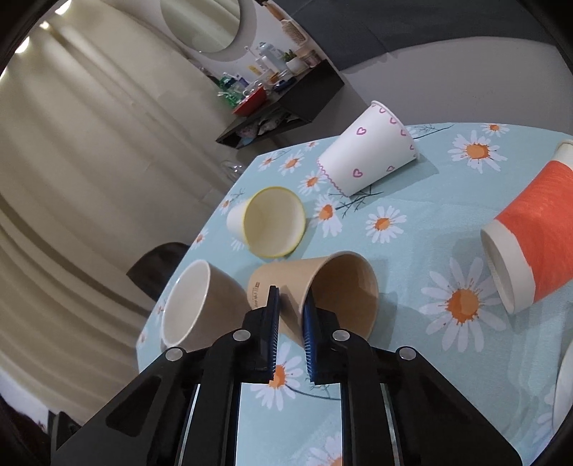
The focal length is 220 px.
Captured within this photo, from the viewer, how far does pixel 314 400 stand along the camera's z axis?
0.131 m

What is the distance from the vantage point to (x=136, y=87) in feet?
2.492

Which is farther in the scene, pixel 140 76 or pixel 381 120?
pixel 140 76

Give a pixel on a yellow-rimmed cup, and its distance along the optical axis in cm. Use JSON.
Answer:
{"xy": [269, 226], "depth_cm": 23.0}

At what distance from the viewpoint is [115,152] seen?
81.6 cm

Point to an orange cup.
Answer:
(530, 237)

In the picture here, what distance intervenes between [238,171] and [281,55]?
563mm

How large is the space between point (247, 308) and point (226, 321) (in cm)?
3.1

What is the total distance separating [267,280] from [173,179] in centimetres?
111.2

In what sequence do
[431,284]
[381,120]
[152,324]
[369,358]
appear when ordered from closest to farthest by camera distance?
[369,358] < [431,284] < [381,120] < [152,324]

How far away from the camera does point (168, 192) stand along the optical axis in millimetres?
1033

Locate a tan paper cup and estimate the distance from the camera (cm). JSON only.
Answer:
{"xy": [322, 287], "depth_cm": 16.9}

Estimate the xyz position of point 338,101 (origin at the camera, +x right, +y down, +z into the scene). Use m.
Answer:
(0.229, -0.603, 0.817)

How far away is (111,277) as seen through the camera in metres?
0.904

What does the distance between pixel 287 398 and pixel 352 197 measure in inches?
8.17

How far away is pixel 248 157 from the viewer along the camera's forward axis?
1.214 metres

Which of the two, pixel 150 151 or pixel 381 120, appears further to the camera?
pixel 150 151

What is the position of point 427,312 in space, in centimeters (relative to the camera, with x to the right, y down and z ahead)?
(9.5, 4.9, 11.9)

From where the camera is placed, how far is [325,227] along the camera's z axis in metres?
0.234

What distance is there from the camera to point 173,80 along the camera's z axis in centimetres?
86.3
